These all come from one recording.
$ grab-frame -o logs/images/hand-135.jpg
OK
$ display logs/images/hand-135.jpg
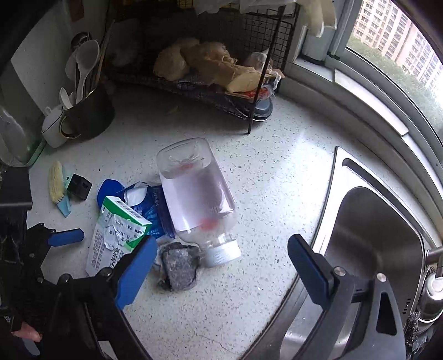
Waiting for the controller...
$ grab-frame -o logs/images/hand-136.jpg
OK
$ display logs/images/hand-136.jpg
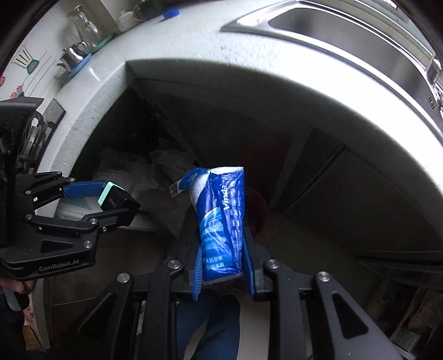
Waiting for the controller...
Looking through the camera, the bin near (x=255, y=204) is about 0.665 m away.
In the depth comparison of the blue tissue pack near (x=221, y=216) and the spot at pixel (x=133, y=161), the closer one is the blue tissue pack near (x=221, y=216).
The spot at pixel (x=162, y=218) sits 0.694 m from the camera.
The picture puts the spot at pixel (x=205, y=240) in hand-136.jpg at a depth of 0.100 m.
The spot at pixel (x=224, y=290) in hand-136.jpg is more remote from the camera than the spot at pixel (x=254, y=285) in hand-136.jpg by 0.669 m.
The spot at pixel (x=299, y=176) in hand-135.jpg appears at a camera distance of 0.226 m.
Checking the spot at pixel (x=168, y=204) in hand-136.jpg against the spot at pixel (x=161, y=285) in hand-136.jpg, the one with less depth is the spot at pixel (x=161, y=285) in hand-136.jpg.
